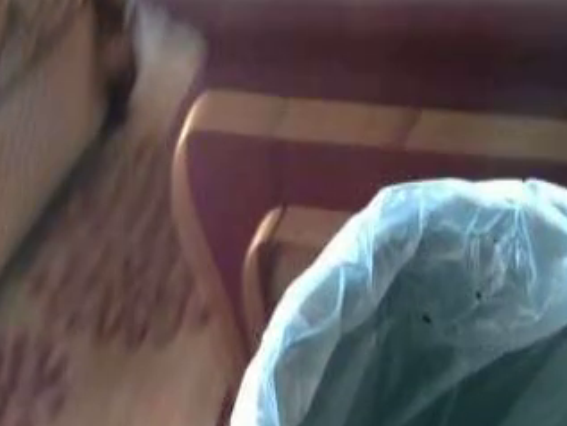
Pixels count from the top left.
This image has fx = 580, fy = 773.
Query: distance from camera to the spot at pixel (136, 120) in centimeters?
Result: About 138.6 cm from the camera.
Query: What's the depth of the spot at pixel (31, 294) in this frame in centimeters?
Result: Close to 101.0 cm.
Query: Figure out whether the spot at pixel (228, 160) or the spot at pixel (115, 358) is nearer the camera.
Result: I'd say the spot at pixel (228, 160).
